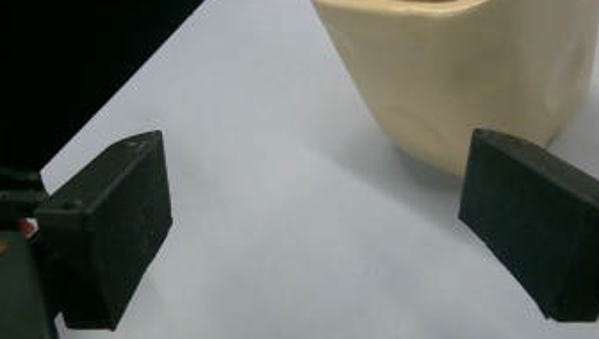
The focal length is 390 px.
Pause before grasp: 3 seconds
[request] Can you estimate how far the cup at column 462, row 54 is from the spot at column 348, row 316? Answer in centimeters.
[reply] 13.3
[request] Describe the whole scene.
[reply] Two dark gripper fingers reach in from the left and right over a pale, smooth surface. A glossy cream container, partly cut off by the top of the frame, stands behind the right finger. The upper left corner is black.
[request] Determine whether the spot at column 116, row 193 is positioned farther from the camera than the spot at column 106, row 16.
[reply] No.
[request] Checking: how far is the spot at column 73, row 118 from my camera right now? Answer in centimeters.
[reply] 110.7
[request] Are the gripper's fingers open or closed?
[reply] Open, with a wide gap
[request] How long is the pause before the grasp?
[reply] 3 seconds
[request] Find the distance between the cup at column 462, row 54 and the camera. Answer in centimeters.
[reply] 12.3
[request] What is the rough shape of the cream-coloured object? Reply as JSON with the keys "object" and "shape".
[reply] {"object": "cream-coloured object", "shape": "tapered, narrower at the bottom, with rounded corners"}
